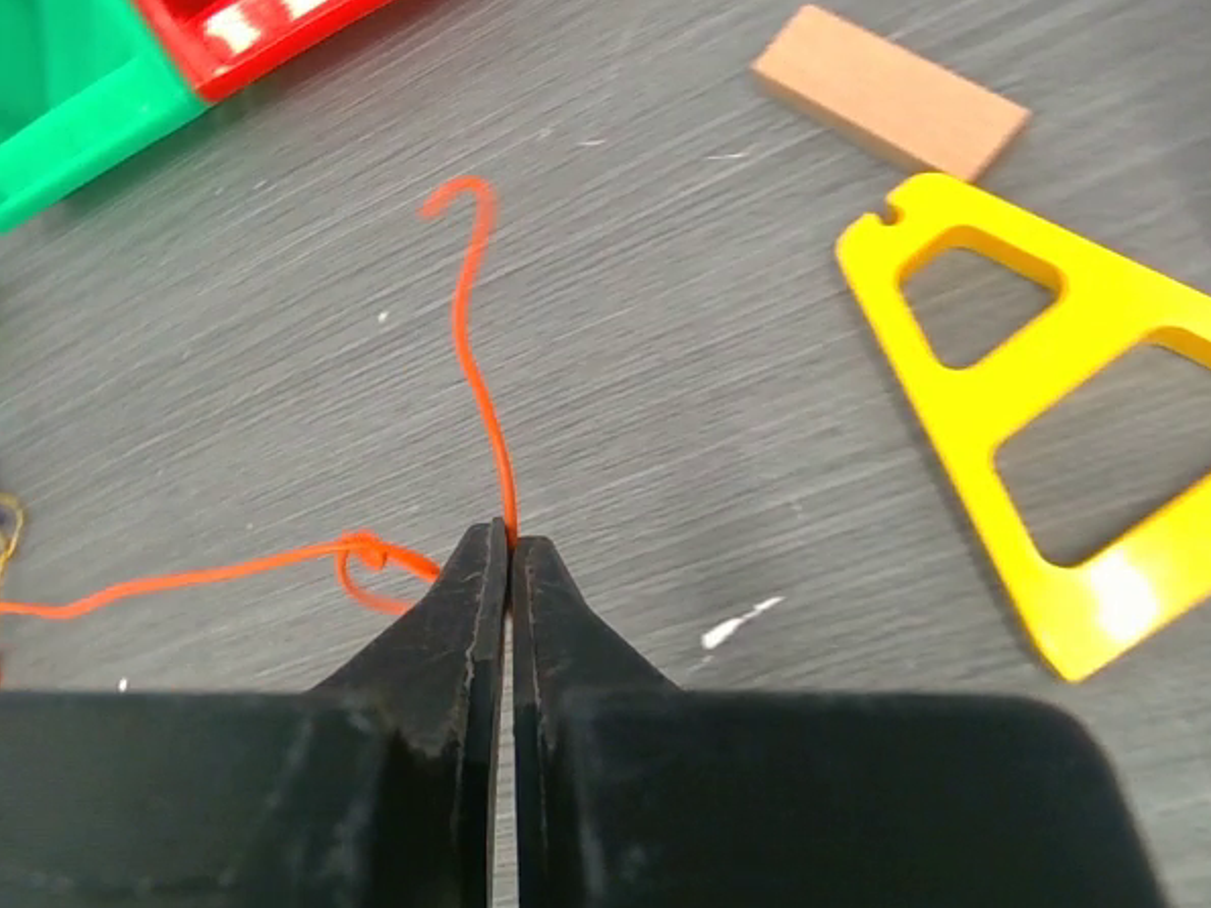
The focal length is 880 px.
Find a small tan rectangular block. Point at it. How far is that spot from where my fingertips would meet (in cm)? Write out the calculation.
Where the fingertips would meet: at (507, 555), depth: about 14.9 cm
Small tan rectangular block: at (890, 90), depth: about 25.0 cm
Forward = object depth - fingertip depth = 25.0 - 14.9 = 10.1 cm
Right of the fingertips: about 10.7 cm
Down from the fingertips: about -12.1 cm
Straight-line distance = sqrt(forward^2 + right^2 + down^2) = sqrt(10.1^2 + 10.7^2 + (-12.1)^2) = 19.1 cm
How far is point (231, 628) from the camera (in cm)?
32.2
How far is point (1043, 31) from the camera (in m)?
0.250
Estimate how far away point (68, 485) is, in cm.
37.1
